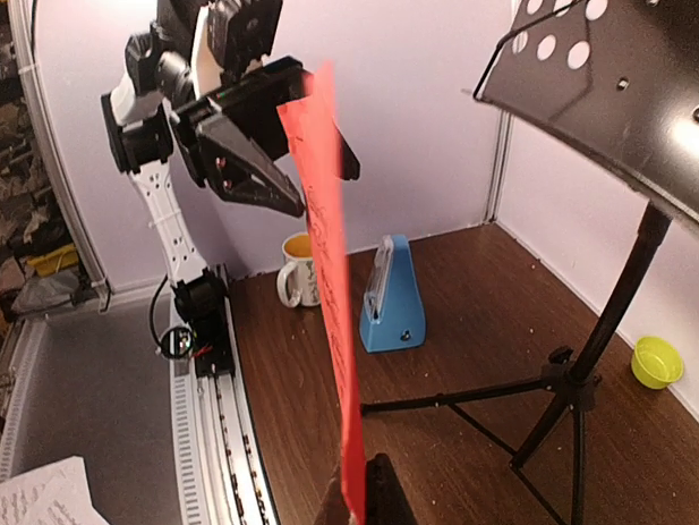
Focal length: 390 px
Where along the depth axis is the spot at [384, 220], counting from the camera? 0.934 meters
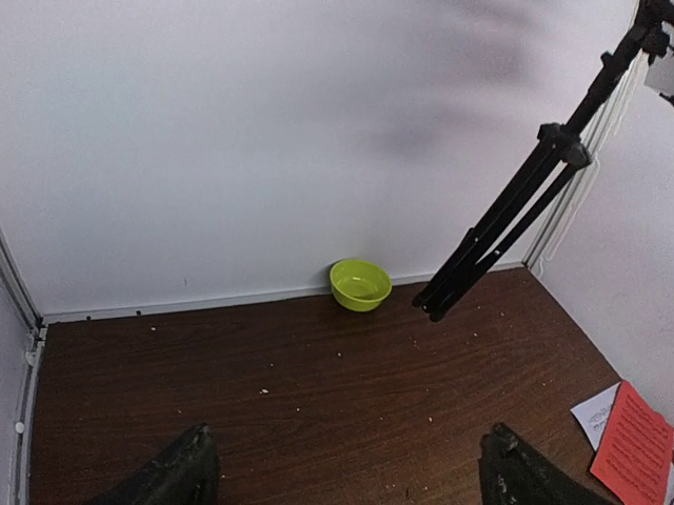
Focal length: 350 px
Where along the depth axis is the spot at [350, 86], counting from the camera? 0.469 meters
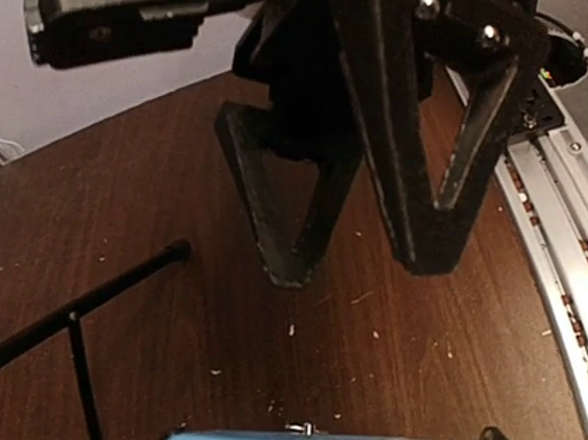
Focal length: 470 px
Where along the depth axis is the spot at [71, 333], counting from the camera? 0.277 meters
